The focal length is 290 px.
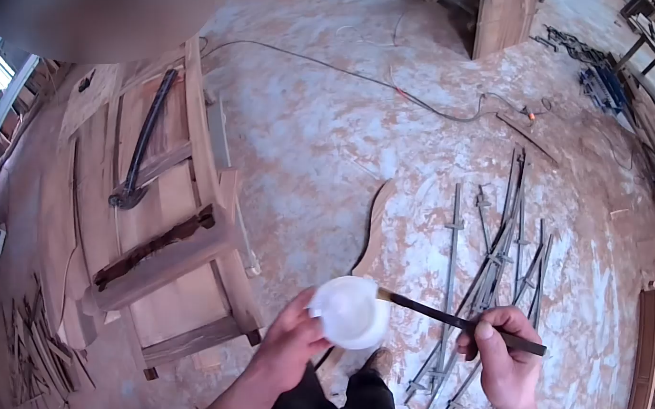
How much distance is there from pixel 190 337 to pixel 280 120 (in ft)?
4.17

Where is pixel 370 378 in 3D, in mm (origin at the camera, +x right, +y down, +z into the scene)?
(150, 705, 1029)

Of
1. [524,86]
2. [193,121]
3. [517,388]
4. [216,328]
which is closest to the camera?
[517,388]

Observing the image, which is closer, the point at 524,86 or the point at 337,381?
the point at 337,381

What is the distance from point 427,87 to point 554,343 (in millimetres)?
1629

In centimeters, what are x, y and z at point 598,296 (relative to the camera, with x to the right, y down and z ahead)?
(150.0, 51.5, 105.0)

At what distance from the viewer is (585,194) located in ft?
4.12

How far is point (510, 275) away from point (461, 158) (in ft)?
2.19

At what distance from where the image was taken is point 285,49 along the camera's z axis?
174.9cm

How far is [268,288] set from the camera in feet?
4.32

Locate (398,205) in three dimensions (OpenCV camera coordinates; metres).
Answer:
(0.342, 0.004, 1.377)

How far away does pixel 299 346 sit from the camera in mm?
305

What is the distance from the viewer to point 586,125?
1.42 m

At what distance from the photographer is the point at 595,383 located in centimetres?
84.8

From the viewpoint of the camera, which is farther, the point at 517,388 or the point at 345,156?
the point at 345,156

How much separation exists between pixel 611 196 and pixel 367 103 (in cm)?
166.8

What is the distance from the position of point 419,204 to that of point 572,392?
1.38 m

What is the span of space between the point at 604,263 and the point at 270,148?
2017 mm

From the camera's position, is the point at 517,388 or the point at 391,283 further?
the point at 391,283

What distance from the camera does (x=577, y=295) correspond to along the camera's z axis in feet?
3.55

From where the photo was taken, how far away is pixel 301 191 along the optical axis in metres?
1.46

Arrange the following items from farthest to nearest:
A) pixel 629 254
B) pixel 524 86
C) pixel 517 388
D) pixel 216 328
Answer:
pixel 524 86, pixel 629 254, pixel 216 328, pixel 517 388

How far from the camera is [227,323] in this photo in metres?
0.53
